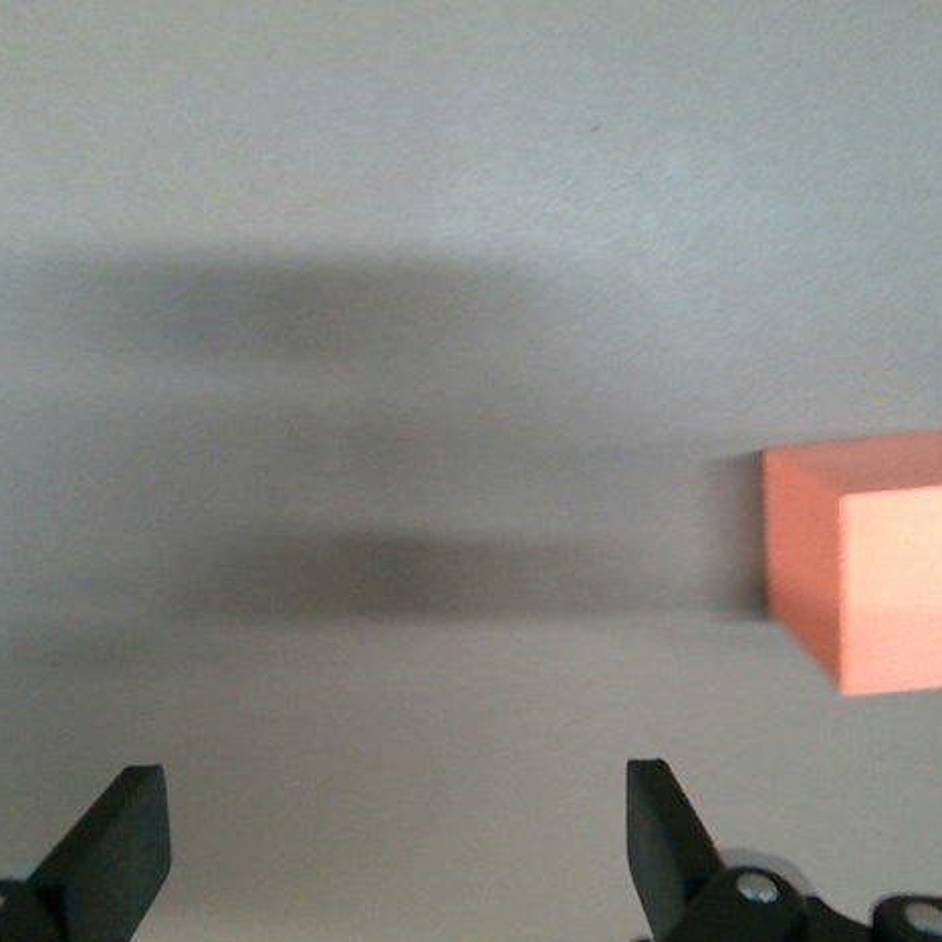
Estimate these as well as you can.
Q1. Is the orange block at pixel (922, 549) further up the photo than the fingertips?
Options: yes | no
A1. yes

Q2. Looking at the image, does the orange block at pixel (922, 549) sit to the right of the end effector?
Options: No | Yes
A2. Yes

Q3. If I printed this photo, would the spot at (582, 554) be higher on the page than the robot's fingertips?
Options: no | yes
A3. yes

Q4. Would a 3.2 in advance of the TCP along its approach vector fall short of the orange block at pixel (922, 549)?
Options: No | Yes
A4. No

